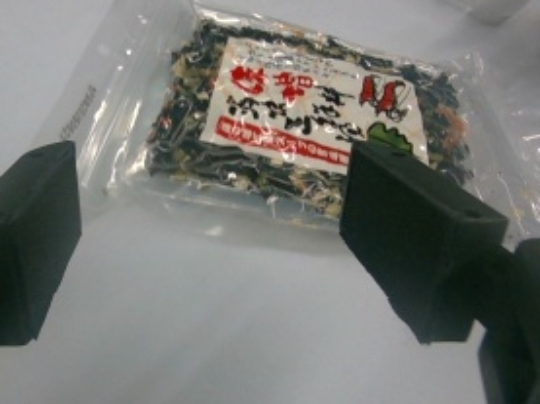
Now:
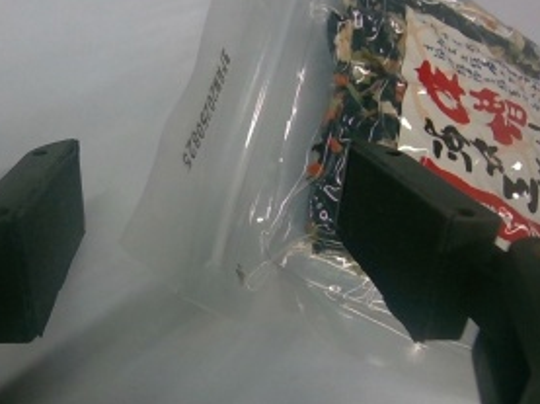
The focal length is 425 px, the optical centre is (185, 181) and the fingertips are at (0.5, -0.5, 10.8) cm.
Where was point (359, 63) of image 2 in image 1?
[188, 76]
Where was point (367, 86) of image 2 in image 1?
[192, 87]
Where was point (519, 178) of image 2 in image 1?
[297, 117]
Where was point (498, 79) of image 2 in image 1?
[294, 64]
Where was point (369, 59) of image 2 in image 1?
[195, 72]
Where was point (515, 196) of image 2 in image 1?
[293, 127]
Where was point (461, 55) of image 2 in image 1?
[267, 56]
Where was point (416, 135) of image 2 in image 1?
[220, 106]
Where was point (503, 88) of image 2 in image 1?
[298, 69]
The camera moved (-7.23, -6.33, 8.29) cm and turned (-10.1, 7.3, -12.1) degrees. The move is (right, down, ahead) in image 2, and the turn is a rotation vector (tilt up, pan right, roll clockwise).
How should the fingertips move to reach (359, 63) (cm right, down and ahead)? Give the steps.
Same point in image 1: (188, 76)
Lens distortion: small
Without the rotation = (188, 76) rotated by (10.1, -7.3, 12.1) degrees = (164, -11)
Shift in x = 164 - 359 = -195 px
Pixels from centre = 164 - 185 = -21 px
Depth = (focal length * move right - pixels from centre * move ahead) / shift = (425 * (-7.23) - (-21) * 8.29) / (-195) = (-3072.75 - (-174.09)) / (-195) = -2898.66 / (-195) = 14.9 cm
Right of the camera = (x - centre x) * depth / focal length = (359 - 185) * 14.9 / 425 = 6.1 cm
Down from the camera = (y - centre y) * depth / focal length = (63 - 181) * 14.9 / 425 = -4.1 cm
Offset = (right, down, depth) - fingertips = (6.1, -4.1, 14.9) - (0.5, -0.5, 10.8) = (5.6, -3.6, 4.1) cm
Between the fingers? no
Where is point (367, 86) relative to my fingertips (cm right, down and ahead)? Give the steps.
Same point in image 1: (192, 87)
Lens distortion: small
Without the rotation = (192, 87) rotated by (10.1, -7.3, 12.1) degrees = (166, 2)
Shift in x = 166 - 367 = -201 px
Pixels from centre = 166 - 185 = -19 px
Depth = (focal length * move right - pixels from centre * move ahead) / shift = (425 * (-7.23) - (-19) * 8.29) / (-201) = (-3072.75 - (-157.51)) / (-201) = -2915.24 / (-201) = 14.5 cm
Right of the camera = (x - centre x) * depth / focal length = (367 - 185) * 14.5 / 425 = 6.2 cm
Down from the camera = (y - centre y) * depth / focal length = (86 - 181) * 14.5 / 425 = -3.2 cm
Offset = (right, down, depth) - fingertips = (6.2, -3.2, 14.5) - (0.5, -0.5, 10.8) = (5.7, -2.7, 3.7) cm
Between the fingers? no
